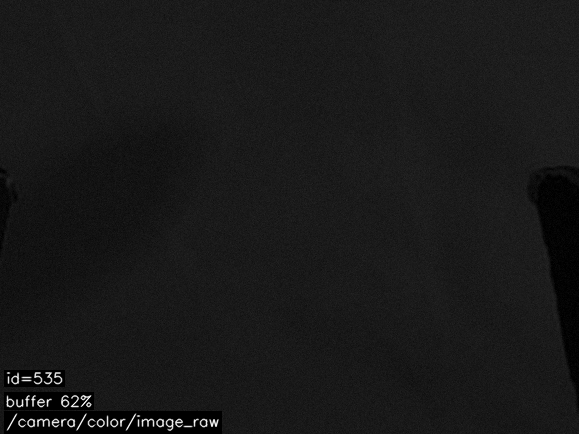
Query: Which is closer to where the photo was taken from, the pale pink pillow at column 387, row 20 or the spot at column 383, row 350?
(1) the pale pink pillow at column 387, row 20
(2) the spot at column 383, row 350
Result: 1
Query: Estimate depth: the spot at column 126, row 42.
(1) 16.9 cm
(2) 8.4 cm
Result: 1
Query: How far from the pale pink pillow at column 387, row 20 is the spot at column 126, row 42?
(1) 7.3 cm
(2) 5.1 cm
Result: 2
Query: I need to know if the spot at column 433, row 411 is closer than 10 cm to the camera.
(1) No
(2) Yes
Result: 1
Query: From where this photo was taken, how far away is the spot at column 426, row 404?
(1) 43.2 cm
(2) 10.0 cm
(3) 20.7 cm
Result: 3
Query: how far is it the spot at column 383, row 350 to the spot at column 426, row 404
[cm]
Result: 1.9 cm
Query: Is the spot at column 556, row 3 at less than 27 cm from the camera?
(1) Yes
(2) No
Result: 1
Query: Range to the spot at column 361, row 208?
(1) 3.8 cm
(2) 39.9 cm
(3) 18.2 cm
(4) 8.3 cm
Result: 3
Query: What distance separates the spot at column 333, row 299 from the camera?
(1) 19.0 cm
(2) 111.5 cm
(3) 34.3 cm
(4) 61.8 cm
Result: 1
